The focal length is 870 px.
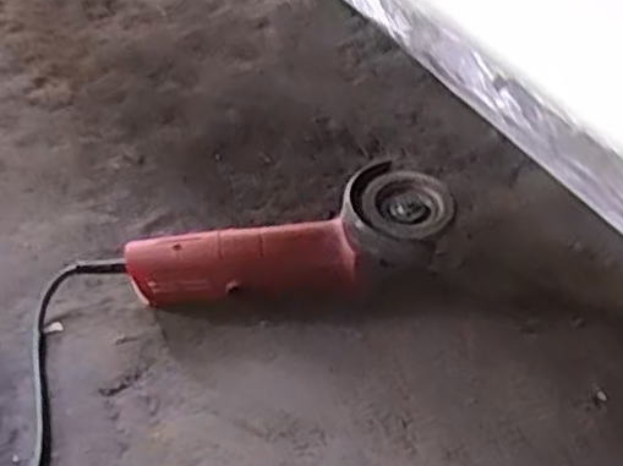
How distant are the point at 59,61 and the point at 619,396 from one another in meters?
0.70

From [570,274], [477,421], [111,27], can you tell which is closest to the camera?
[477,421]

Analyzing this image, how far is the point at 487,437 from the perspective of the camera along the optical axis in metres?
0.69

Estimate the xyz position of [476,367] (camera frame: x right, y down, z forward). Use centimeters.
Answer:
(13.9, 11.3, 72.9)

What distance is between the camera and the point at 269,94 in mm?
965

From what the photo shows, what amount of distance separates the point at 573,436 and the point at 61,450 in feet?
1.32

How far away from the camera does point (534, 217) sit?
0.85 meters

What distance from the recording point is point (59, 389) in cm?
71.4

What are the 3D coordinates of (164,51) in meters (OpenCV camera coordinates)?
(-0.168, -0.208, 0.994)

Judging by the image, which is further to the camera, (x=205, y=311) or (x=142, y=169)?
(x=142, y=169)

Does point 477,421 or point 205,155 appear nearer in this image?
point 477,421

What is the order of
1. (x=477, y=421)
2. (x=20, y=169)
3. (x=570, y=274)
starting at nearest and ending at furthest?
(x=477, y=421) < (x=570, y=274) < (x=20, y=169)

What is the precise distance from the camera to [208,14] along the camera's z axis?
1022 mm

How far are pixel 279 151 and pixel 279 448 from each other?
326 millimetres

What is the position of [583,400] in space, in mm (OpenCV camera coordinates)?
(222, 137, 711)

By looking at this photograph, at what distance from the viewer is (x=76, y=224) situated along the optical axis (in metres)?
0.84

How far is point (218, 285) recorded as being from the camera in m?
0.73

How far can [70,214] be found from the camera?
84.1 centimetres

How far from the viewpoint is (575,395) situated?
0.71m

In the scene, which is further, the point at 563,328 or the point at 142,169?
the point at 142,169

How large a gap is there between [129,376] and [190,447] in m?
0.09

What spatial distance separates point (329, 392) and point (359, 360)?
41mm

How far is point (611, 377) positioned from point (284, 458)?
284 millimetres
